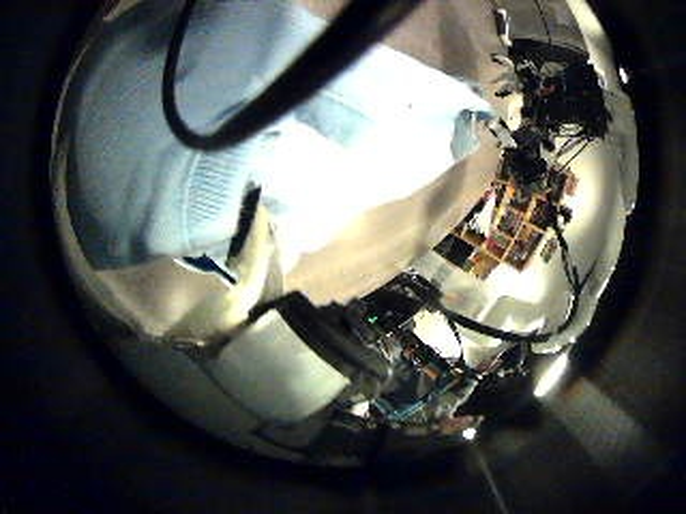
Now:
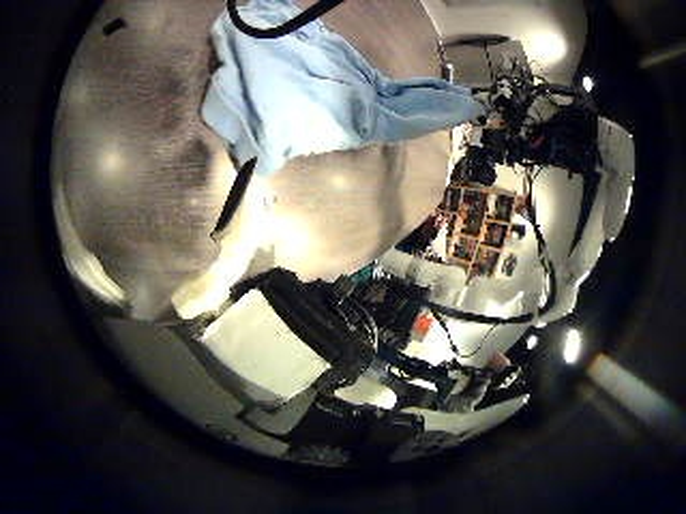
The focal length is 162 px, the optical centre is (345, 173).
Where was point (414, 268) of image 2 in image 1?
[443, 273]
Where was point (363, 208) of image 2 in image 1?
[373, 247]
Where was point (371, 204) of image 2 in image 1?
[387, 238]
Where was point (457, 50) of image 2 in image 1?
out of view
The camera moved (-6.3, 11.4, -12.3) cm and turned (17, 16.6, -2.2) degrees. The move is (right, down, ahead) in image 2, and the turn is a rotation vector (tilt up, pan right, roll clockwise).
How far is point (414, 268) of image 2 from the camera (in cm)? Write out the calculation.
In image 1: (443, 273)
Lens distortion: too large to triangulate
Depth by eye ≈ 47.8 cm
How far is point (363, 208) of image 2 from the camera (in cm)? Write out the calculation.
In image 1: (373, 247)
Lens distortion: small
With the camera's turn undone = (373, 247) rotated by (-17, -16.6, 2.2) degrees = (322, 316)
Disparity in y = 316 − 208 = 108 px
Pixels from centre = 316 − 173 = 143 px
Depth = (focal length × move down − pixels from centre × move ahead) / disparity = (162 × 11.4 − 143 × (-12.3)) / 108 = (1846.8 − (-1758.9)) / 108 = 3605.7 / 108 = 33.4 cm
